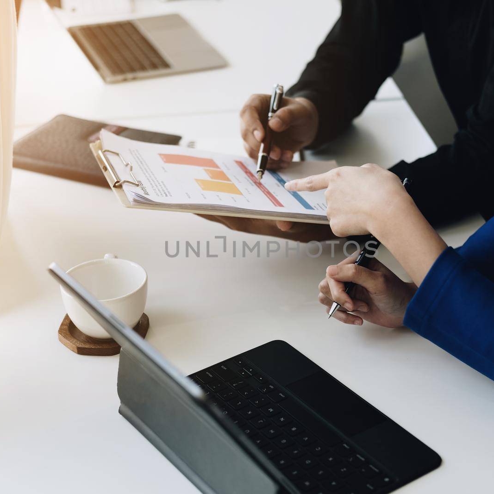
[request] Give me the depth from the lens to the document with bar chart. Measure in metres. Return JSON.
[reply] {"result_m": 1.26}
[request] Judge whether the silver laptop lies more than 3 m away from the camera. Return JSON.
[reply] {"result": false}
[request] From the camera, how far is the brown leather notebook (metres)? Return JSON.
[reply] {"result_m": 1.47}
